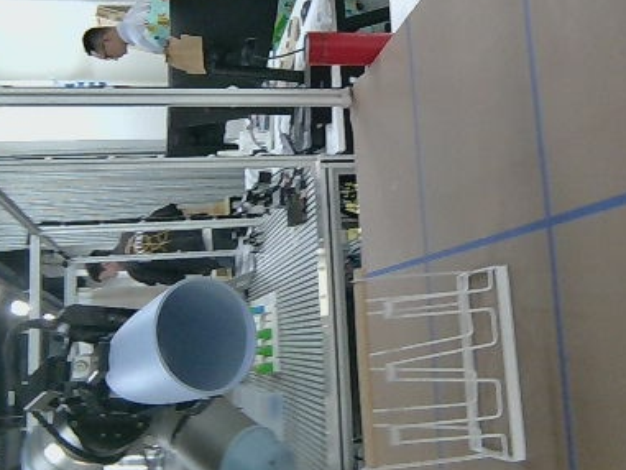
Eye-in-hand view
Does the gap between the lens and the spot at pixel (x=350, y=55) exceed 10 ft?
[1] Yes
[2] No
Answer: [2] No
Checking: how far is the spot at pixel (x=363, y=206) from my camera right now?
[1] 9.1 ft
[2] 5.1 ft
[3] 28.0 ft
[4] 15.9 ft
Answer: [2] 5.1 ft
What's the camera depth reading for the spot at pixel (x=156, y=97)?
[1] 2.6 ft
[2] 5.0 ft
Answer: [2] 5.0 ft
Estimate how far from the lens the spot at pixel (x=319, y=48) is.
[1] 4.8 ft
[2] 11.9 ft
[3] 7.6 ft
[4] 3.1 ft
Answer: [1] 4.8 ft
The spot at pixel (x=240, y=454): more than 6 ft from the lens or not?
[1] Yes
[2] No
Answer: [2] No
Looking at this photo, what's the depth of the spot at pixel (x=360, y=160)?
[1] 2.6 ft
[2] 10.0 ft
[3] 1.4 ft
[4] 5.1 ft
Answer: [4] 5.1 ft
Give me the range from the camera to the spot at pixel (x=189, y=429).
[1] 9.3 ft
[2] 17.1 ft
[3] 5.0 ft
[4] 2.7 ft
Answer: [4] 2.7 ft
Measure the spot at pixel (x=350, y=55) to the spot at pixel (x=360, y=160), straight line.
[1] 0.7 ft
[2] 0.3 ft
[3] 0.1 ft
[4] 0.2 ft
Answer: [1] 0.7 ft
